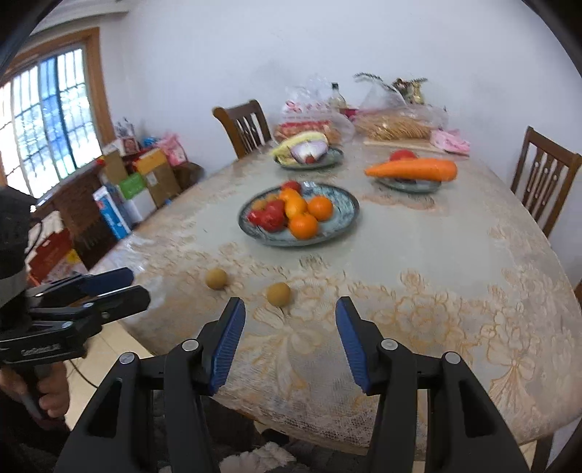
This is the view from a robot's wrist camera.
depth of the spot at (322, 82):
31.2 inches
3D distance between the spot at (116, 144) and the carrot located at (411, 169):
77.0 inches
